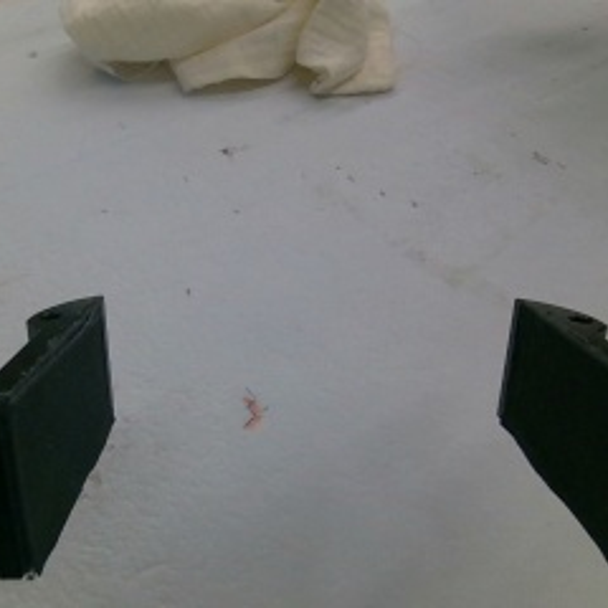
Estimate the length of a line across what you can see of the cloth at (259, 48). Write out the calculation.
True size ≈ 17.5 cm
Edges: (79, 48), (391, 48)
Size in the image = 391 - 79 = 312 px
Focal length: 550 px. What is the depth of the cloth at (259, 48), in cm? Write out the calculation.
Distance from the camera = focal length · true size / size in the image = 550 · 17.5 / 312 = 30.8 cm
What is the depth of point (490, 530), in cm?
14.1
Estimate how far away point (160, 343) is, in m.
0.180
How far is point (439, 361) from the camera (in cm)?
17.7
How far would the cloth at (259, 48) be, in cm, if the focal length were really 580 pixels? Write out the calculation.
Distance from the camera = focal length · true size / size in the image = 580 · 17.5 / 312 = 32.5 cm
